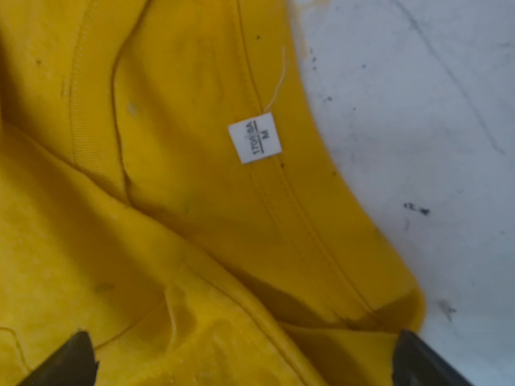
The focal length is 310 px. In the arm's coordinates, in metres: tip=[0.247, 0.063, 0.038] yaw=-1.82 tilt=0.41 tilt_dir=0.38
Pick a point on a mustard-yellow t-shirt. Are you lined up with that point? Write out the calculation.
Mustard-yellow t-shirt: pixel (42, 52)
Going straight down, the gripper lands at: (252, 310)
Gap right in the picture ≈ -0.087 m
Gap up in the picture ≈ 0.089 m
Picture right, in the arm's axes = (cos(yaw), sin(yaw)) = (cos(-1.82), sin(-1.82)) = (-0.247, -0.969)
Picture up, in the arm's axes = (-sin(yaw), cos(yaw)) = (0.969, -0.247)
Move = gap right · picture right + gap up · picture up = -0.087 · (-0.247, -0.969) + 0.089 · (0.969, -0.247) = (0.108, 0.062) m
Target = tip + move = (0.247, 0.063) + (0.108, 0.062) = (0.355, 0.125) m
Length of the move = √(0.108² + 0.062²) = 0.125 m
Lined up (within 0.02 m)? 0.125 ≥ 0.02, so no
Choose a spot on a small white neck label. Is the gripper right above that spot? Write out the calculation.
Small white neck label: pixel (253, 133)
Going straight down, the gripper lands at: (252, 310)
Gap right in the picture ≈ -0.002 m
Gap up in the picture ≈ 0.059 m
Picture right, in the arm's axes = (cos(yaw), sin(yaw)) = (cos(-1.82), sin(-1.82)) = (-0.247, -0.969)
Picture up, in the arm's axes = (-sin(yaw), cos(yaw)) = (0.969, -0.247)
Move = gap right · picture right + gap up · picture up = -0.002 · (-0.247, -0.969) + 0.059 · (0.969, -0.247) = (0.058, -0.013) m
Target = tip + move = (0.247, 0.063) + (0.058, -0.013) = (0.305, 0.050) m
Length of the move = √(0.058² + (-0.013)²) = 0.059 m
Lined up (within 0.02 m)? 0.059 ≥ 0.02, so no
